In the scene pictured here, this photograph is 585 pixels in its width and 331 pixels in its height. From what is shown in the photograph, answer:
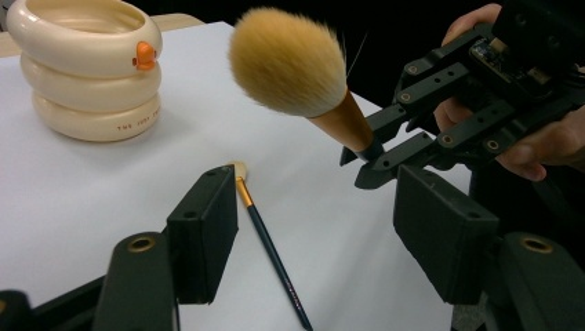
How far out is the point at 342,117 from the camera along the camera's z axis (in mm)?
95

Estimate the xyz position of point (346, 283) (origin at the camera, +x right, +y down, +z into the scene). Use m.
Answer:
(0.045, 0.095, 0.240)

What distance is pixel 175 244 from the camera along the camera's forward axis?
0.070m

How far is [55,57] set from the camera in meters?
0.205

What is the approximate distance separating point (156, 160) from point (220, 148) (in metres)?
0.063

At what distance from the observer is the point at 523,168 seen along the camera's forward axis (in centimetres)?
17.4

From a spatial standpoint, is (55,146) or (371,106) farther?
(371,106)

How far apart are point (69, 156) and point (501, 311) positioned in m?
0.297

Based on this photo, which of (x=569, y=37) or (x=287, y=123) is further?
(x=287, y=123)

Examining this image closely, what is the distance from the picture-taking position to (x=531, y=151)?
0.160 m

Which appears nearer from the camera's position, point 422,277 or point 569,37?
point 569,37

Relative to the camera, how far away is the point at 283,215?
0.270m

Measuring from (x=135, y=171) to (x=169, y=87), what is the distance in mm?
142

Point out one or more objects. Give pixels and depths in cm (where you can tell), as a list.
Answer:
- large brush (290, 62)
- cream holder (90, 68): 21.4 cm

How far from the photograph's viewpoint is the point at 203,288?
0.073m

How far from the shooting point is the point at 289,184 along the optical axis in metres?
0.300

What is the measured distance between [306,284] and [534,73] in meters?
0.196

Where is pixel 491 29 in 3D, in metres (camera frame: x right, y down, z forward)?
(0.112, -0.076, 0.165)
